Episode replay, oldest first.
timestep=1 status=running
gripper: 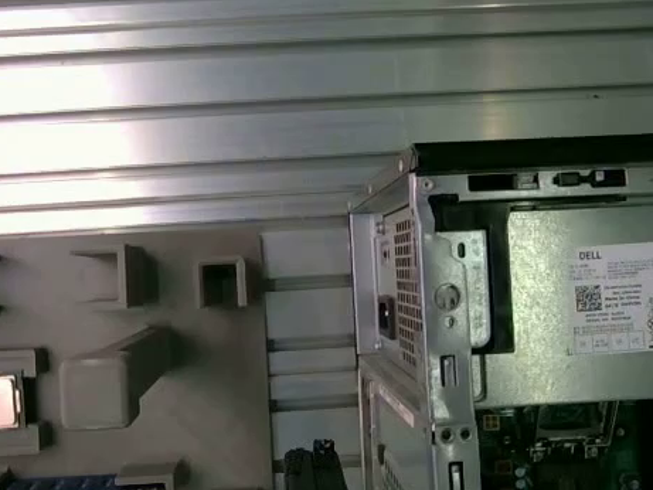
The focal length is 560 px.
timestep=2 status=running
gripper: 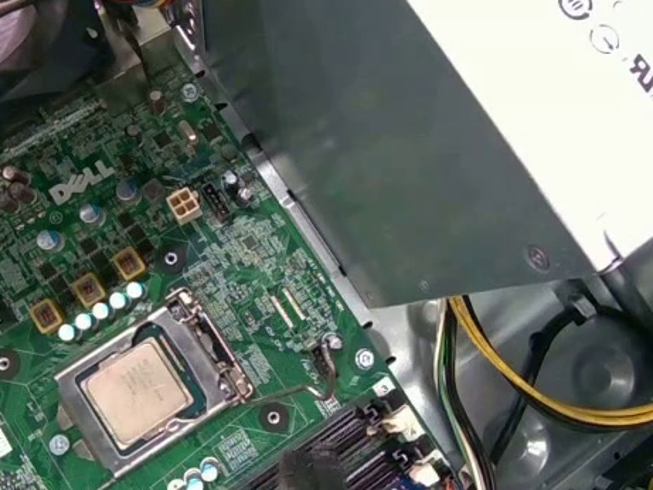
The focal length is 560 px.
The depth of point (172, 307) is 216 millimeters.
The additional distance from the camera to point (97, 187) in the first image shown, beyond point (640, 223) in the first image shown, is 131 millimeters.
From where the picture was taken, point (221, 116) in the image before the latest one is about 371 millimeters away.
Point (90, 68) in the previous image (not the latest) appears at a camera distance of 364 millimeters.
